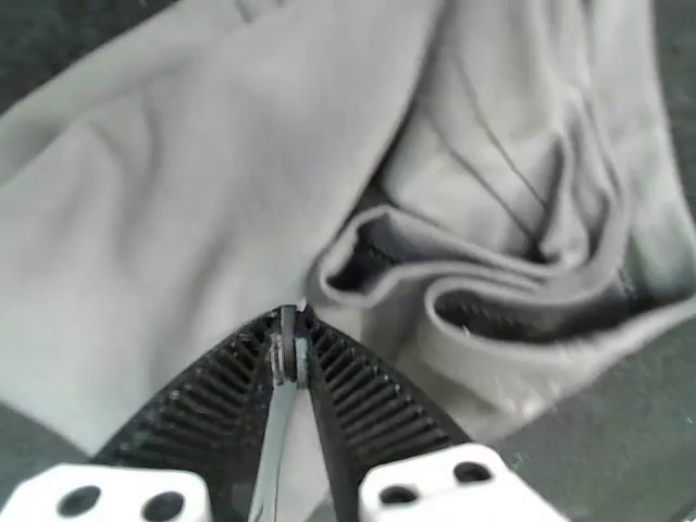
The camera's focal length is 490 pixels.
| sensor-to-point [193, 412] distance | 9.6 cm. |
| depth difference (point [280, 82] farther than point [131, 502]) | 6.6 cm. |
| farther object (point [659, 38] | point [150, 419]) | Point [659, 38]. |
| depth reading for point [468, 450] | 8.4 cm. |
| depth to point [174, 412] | 9.5 cm. |
